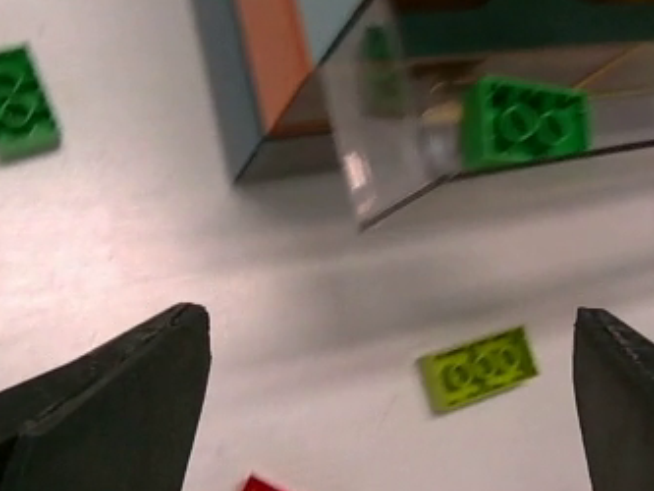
Knock the small dark green lego at [12, 103] into the green brick at [462, 376]: which way does the green brick at [462, 376] go on camera, left or right?
=> Right.
If the robot grabbed the green brick at [462, 376] when it meant to grab the small dark green lego at [12, 103], did it err to the left or right?
=> Right.
